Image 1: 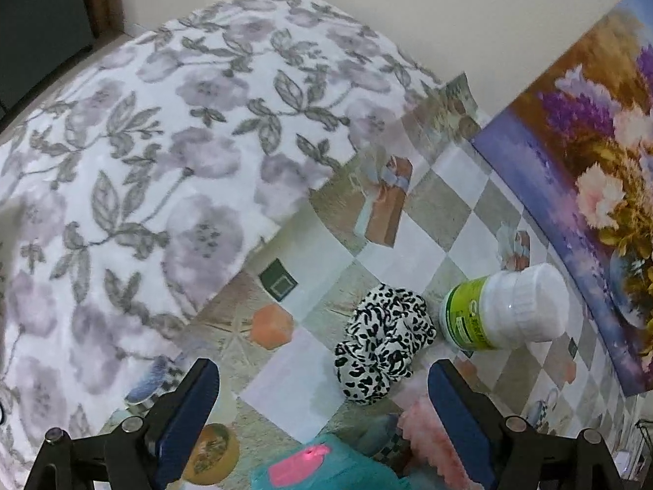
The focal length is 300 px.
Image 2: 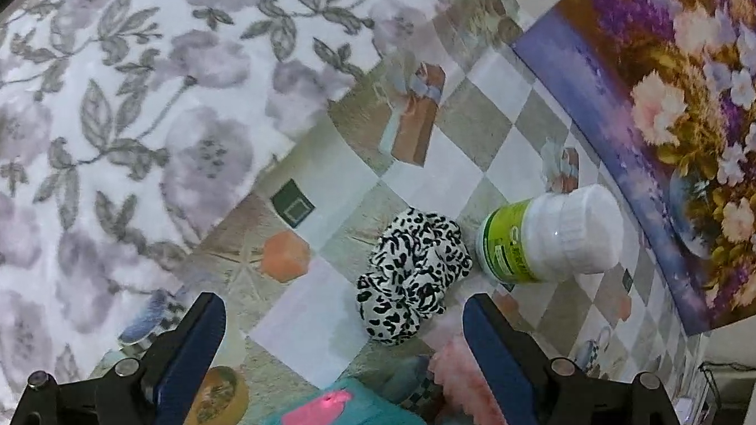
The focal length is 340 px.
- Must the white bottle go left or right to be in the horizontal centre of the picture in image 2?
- left
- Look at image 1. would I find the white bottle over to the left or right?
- right
